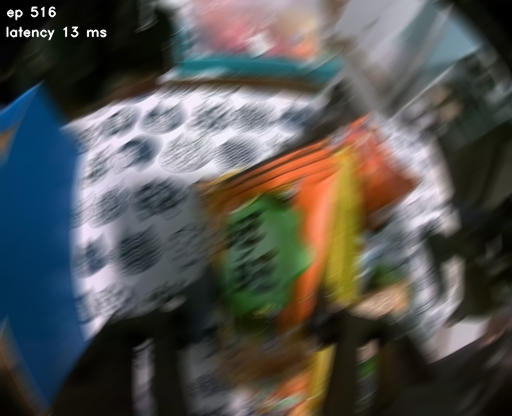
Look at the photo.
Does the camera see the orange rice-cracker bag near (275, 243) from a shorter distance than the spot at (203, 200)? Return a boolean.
true
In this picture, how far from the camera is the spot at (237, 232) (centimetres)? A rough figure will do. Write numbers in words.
ten centimetres
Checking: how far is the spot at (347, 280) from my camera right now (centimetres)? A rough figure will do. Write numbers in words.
twelve centimetres
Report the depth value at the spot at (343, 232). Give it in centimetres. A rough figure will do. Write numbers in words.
twelve centimetres
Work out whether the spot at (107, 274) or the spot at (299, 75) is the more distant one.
the spot at (299, 75)
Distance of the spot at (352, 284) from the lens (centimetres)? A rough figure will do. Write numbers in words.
twelve centimetres
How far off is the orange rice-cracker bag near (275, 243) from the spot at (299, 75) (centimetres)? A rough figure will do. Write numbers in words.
forty centimetres
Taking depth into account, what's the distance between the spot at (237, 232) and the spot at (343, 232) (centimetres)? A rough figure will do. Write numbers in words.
seven centimetres
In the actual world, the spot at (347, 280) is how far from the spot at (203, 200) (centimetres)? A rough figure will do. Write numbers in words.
thirteen centimetres
